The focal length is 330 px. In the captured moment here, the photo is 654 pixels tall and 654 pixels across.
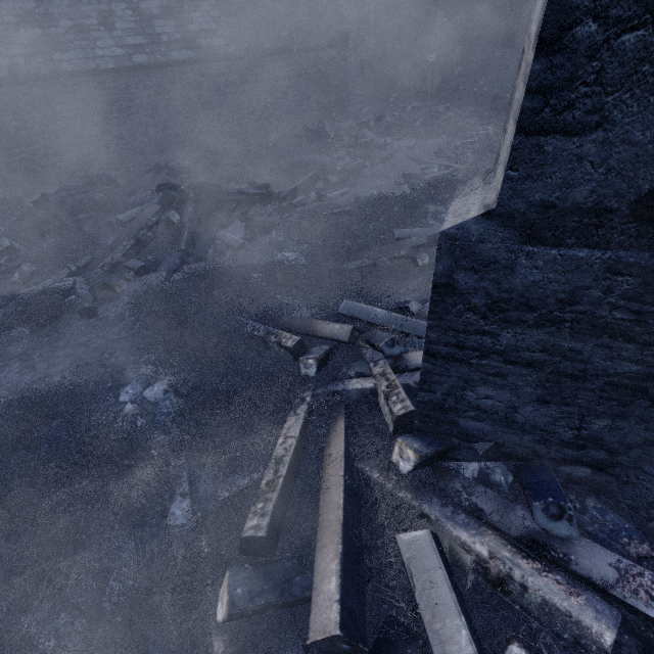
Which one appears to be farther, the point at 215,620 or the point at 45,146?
the point at 45,146

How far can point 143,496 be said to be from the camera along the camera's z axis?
2824mm

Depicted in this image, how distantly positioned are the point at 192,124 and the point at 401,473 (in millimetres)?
13683

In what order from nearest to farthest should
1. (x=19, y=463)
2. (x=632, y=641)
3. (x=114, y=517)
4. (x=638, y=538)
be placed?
1. (x=632, y=641)
2. (x=638, y=538)
3. (x=114, y=517)
4. (x=19, y=463)

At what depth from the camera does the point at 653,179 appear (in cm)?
117

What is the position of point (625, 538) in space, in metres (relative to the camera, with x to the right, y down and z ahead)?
(1.96, 1.39, 2.15)

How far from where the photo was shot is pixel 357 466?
8.96ft

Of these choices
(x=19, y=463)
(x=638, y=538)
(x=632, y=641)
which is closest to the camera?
(x=632, y=641)

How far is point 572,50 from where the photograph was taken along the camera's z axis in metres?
1.03

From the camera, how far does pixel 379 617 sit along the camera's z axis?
2031mm

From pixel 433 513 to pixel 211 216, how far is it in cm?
691

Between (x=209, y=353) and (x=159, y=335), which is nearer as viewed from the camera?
(x=209, y=353)

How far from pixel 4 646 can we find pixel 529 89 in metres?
4.09

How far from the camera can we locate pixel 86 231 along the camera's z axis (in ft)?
21.8

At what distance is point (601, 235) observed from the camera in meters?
1.33

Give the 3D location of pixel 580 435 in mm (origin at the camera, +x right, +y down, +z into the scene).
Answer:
(1562, 670, 2012)

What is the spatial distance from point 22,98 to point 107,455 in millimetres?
12131

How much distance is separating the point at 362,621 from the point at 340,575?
0.76 ft

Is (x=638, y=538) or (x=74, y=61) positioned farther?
(x=74, y=61)

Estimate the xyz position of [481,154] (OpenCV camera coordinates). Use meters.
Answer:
(4.33, -4.81, 9.14)

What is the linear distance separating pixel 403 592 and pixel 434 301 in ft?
6.09

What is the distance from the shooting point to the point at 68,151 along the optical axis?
10.5 metres

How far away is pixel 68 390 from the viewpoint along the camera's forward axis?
3771mm
